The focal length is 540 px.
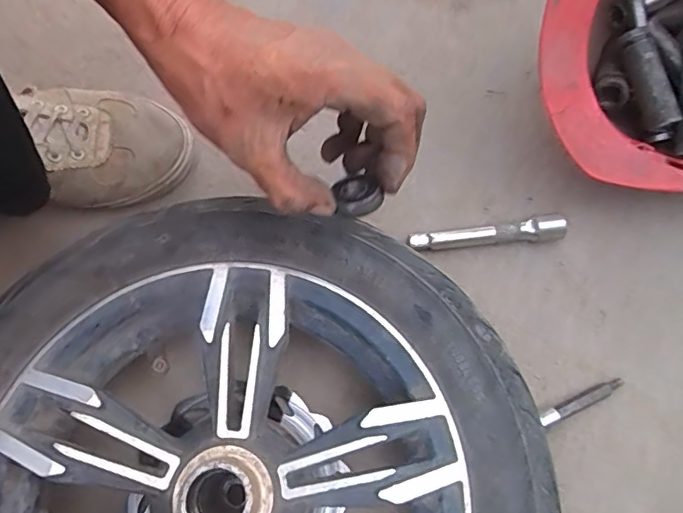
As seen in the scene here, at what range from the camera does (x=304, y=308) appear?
0.36 meters

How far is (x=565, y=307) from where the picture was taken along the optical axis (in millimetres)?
430

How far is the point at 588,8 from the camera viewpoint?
377 mm

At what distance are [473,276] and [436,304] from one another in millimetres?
110

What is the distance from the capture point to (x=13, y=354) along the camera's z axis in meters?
0.32

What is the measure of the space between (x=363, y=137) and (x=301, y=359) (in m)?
0.18

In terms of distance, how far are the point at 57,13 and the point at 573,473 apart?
603mm

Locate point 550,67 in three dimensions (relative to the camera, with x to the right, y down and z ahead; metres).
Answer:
(0.150, -0.135, 0.389)

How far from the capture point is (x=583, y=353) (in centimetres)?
41.5

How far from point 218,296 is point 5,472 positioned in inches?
6.06

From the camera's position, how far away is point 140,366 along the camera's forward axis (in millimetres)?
368

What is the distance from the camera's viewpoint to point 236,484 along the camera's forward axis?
359mm

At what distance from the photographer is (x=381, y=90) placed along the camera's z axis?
10.65 inches

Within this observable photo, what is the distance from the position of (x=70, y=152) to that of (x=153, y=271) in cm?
14.8

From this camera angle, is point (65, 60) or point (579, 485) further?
point (65, 60)

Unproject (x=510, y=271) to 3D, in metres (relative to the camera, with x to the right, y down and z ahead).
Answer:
(0.136, 0.012, 0.438)

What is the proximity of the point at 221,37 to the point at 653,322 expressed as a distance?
374 mm

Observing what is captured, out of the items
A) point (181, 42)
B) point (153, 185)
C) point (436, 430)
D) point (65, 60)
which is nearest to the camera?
point (181, 42)

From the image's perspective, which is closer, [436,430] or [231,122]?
[231,122]

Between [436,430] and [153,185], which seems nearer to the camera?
[436,430]

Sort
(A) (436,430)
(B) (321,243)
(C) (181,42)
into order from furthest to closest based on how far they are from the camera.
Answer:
1. (B) (321,243)
2. (A) (436,430)
3. (C) (181,42)

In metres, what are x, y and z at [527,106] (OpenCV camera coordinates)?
(0.164, -0.132, 0.479)

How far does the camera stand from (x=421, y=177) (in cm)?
46.7
